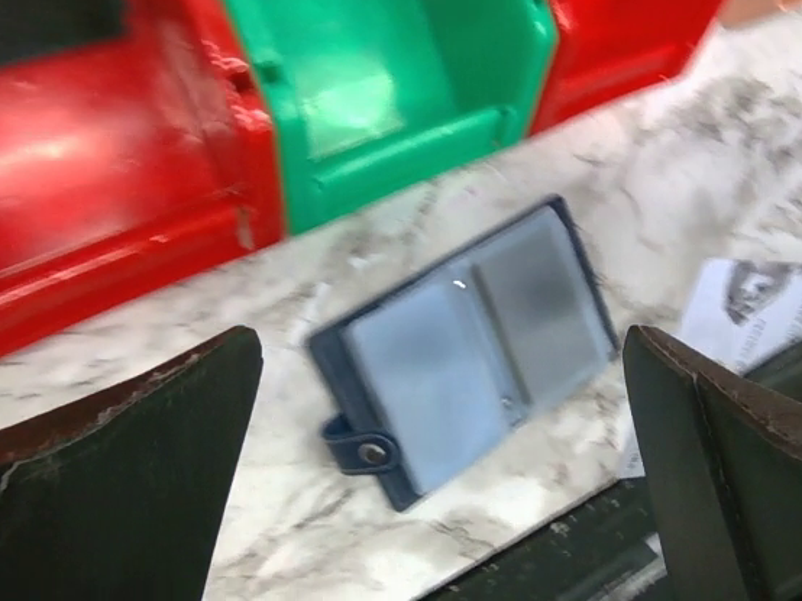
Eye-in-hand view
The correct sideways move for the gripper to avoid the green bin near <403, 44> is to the right.
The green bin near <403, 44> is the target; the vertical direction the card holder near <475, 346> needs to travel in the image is up.
